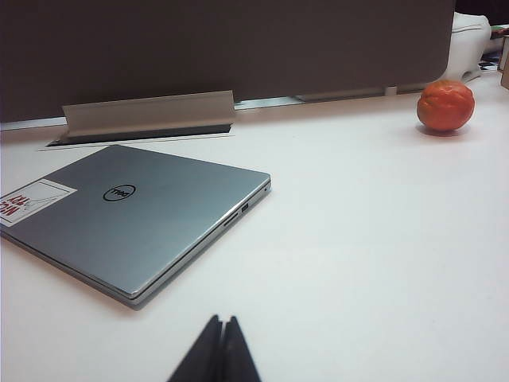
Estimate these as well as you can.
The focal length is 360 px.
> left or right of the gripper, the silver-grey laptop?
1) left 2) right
1
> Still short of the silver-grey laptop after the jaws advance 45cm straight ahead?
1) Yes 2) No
2
